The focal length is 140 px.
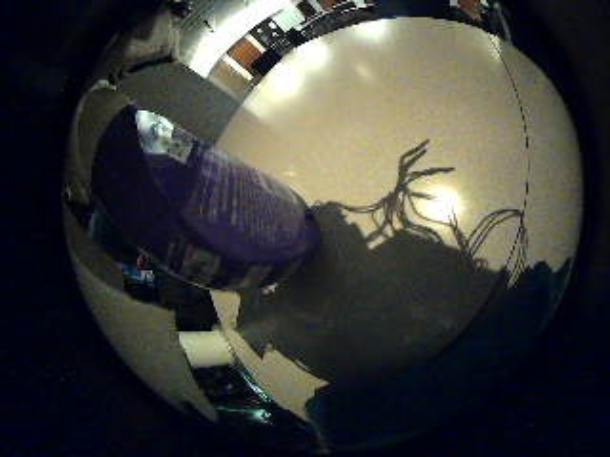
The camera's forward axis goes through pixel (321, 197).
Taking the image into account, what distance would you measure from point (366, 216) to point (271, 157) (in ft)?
0.534

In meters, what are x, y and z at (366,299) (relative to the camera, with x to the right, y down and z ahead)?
(0.029, 0.072, 0.079)

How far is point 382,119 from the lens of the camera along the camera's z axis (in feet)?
0.394

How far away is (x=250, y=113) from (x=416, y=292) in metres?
0.528

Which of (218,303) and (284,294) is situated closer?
(284,294)

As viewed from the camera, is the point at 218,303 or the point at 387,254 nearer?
the point at 387,254

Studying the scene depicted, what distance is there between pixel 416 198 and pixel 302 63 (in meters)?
0.482

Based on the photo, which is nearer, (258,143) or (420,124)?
(420,124)

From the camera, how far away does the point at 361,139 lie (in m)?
0.125

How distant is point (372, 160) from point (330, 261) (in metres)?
0.087

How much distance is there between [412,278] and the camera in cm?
7.0

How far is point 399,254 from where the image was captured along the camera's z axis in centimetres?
8.0

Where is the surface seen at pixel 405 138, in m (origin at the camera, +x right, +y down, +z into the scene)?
(0.066, -0.044, 0.102)

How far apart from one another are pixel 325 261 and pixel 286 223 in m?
0.049

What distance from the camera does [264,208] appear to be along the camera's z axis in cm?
7.0

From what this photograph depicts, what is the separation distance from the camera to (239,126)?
402mm

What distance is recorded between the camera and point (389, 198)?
95 mm

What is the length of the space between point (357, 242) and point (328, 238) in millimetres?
24

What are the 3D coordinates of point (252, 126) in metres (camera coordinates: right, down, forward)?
(-0.178, -0.163, 0.314)

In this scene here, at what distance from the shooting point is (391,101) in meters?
0.120

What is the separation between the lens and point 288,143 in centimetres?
18.7

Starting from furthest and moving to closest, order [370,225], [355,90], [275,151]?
[275,151], [355,90], [370,225]

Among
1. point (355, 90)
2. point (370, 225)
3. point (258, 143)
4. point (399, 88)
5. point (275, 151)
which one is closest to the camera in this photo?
point (370, 225)
